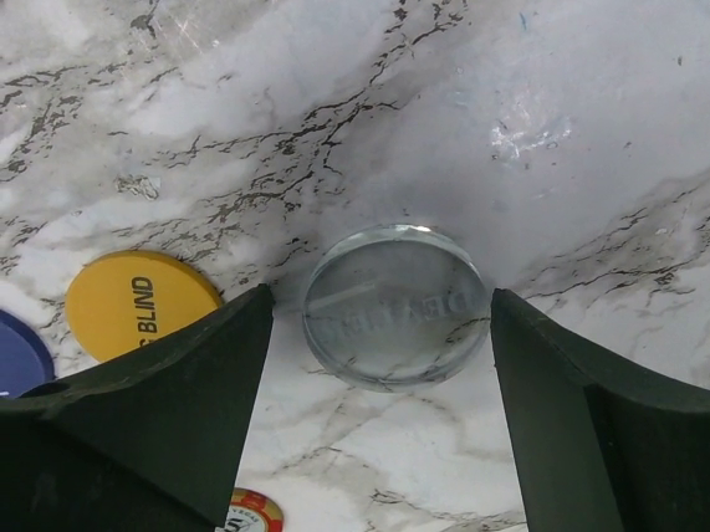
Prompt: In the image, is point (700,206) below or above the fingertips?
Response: above

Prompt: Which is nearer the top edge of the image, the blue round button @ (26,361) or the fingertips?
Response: the fingertips

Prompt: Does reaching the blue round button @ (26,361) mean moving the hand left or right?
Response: left

